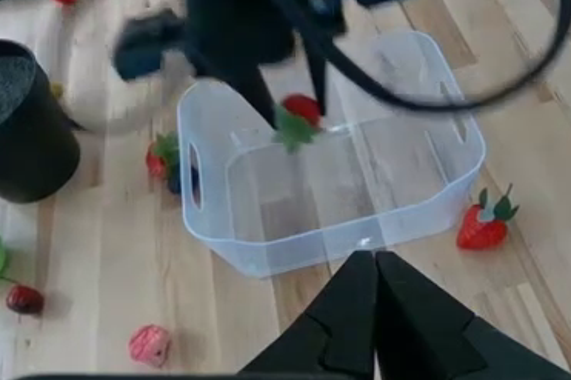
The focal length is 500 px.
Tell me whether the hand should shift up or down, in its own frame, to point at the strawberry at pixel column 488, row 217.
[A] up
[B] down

B

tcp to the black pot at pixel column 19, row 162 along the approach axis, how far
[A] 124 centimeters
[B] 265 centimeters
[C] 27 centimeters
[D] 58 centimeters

C

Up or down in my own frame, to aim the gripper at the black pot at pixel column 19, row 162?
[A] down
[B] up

A

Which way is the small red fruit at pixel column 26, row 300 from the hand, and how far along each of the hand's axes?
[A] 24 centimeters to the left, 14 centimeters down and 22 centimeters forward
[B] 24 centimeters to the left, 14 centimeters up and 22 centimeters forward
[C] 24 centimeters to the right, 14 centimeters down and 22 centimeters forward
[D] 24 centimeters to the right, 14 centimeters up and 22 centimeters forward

A

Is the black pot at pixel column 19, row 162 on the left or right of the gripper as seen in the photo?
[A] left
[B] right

A

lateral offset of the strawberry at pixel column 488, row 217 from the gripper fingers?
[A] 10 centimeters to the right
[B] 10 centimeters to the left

A

